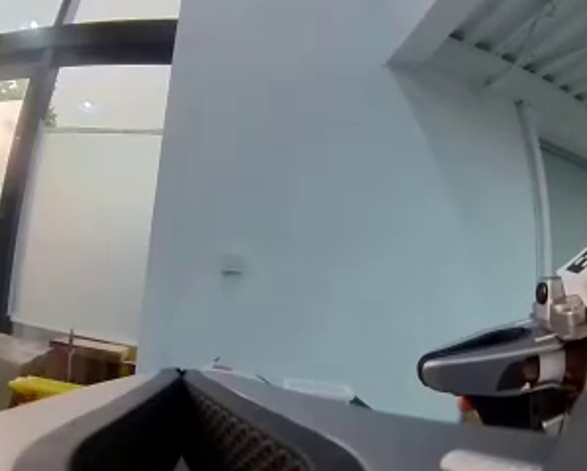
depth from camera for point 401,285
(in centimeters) The camera is 145.9 cm from point 401,285.
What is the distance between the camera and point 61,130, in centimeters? Somewhere near 134.8 cm.
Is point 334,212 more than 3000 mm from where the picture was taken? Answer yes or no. No.
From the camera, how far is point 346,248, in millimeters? Looks like 1392 mm.
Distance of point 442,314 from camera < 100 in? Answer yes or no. Yes.
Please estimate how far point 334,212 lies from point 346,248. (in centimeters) Around 16.5 cm.
